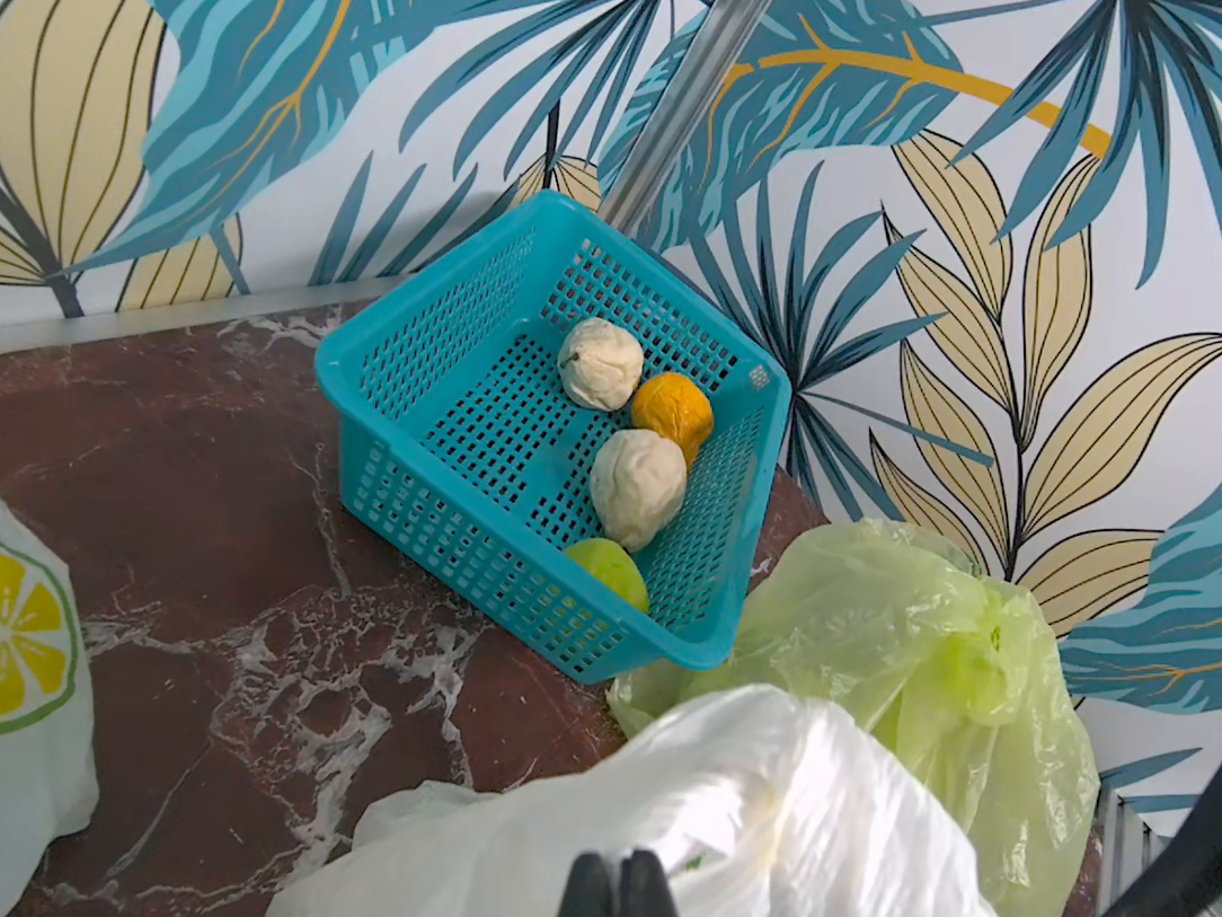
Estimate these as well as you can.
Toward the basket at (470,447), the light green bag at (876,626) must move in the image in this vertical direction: up.
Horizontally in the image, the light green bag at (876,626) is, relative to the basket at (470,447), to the right.
